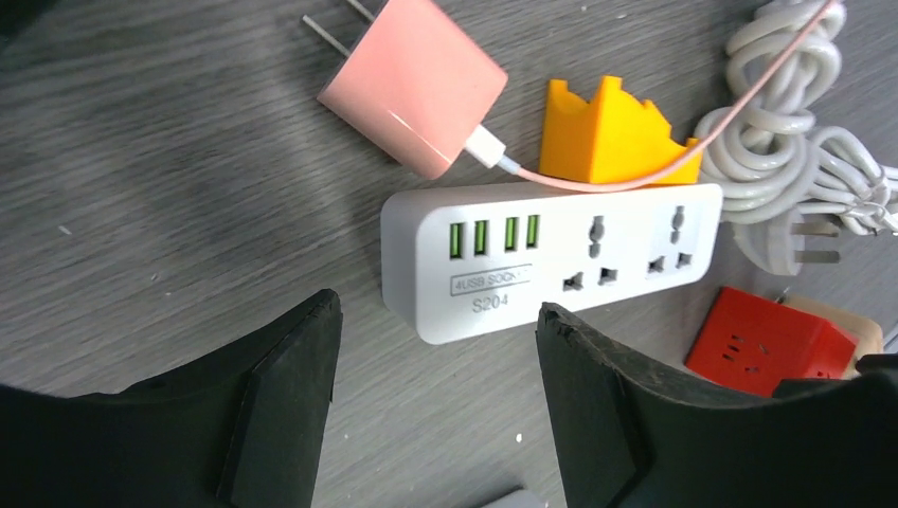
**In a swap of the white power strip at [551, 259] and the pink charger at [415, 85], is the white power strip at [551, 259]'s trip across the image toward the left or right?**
left

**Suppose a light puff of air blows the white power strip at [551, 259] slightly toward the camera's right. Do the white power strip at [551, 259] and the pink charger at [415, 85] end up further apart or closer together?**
further apart

